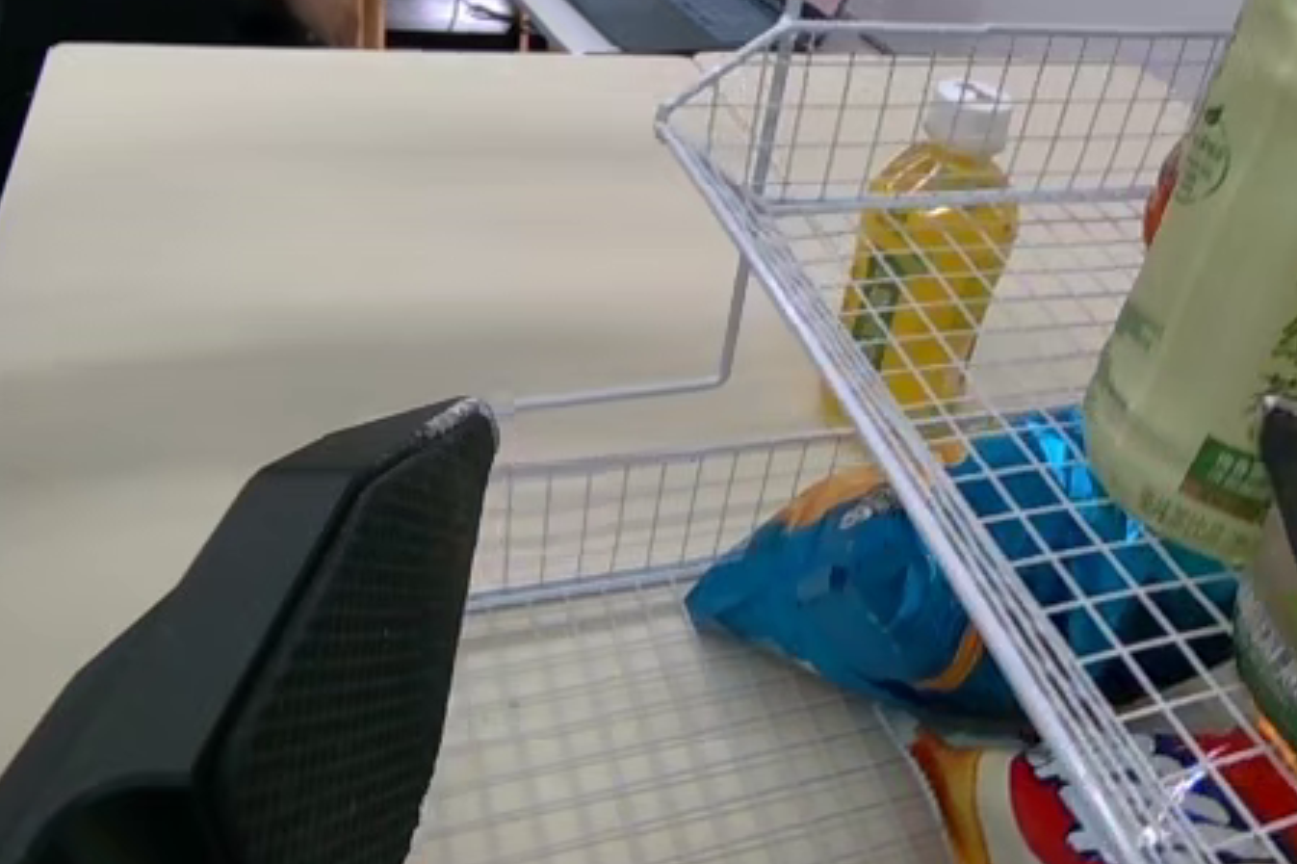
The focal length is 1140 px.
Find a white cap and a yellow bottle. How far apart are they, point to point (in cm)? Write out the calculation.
White cap: at (969, 114), depth ≈ 38.9 cm
Yellow bottle: at (928, 264), depth ≈ 39.8 cm
Offset across the image ≈ 5.3 cm
Depth offset = 39.8 - 38.9 = 0.9 cm
Total distance = √(offset across the image² + depth offset²) = √(5.3² + 0.9²) = 5.4 cm
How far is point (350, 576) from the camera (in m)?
0.070
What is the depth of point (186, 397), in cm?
41.3
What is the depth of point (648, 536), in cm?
39.3
